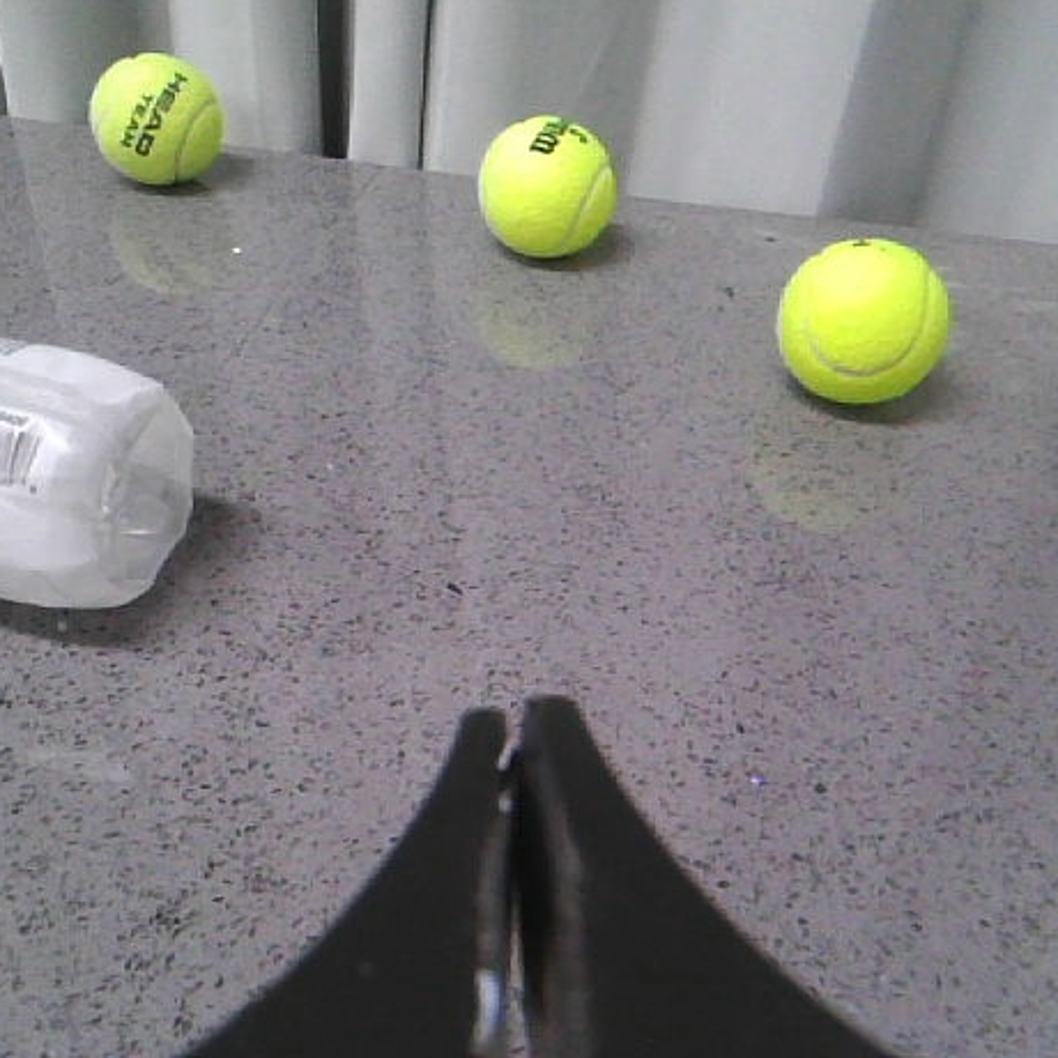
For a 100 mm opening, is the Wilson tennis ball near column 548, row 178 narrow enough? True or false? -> true
